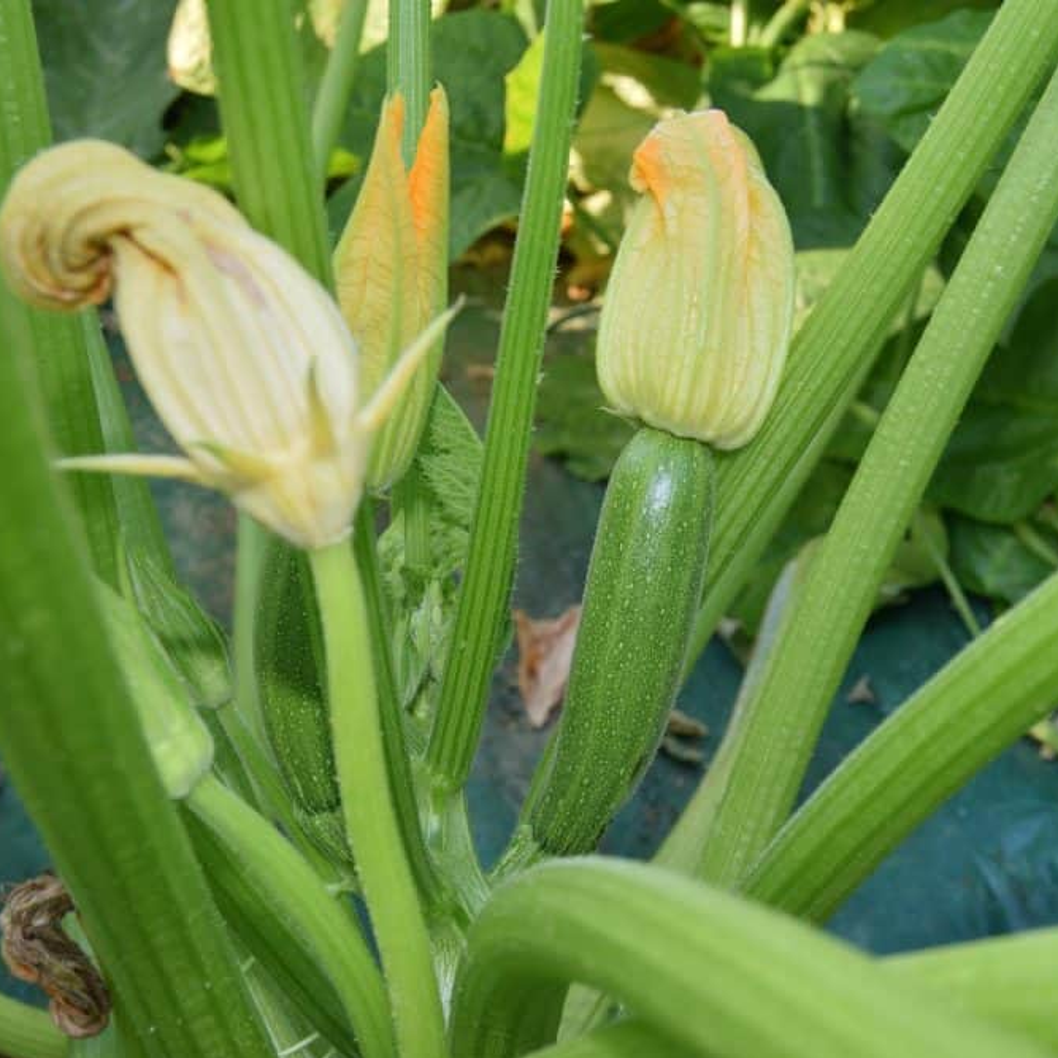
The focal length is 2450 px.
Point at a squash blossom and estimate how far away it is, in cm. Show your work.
Position in the image: (207, 335)
Opposite edges: (34, 159), (359, 500)
Size in the image = sqrt((359 - 34)**2 + (500 - 159)**2) = 471 px
True size ~ 10.0 cm
Depth = focal length * true size / size in the image = 2450 * 10.0 / 471 = 52.0 cm
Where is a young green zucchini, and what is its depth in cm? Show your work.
Position in the image: (625, 646)
Opposite edges: (563, 854), (681, 437)
Size in the image = sqrt((681 - 563)**2 + (854 - 437)**2) = 433 px
True size ~ 11.6 cm
Depth = focal length * true size / size in the image = 2450 * 11.6 / 433 = 65.6 cm
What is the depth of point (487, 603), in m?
0.660
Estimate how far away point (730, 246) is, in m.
0.630
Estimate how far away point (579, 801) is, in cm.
67.1
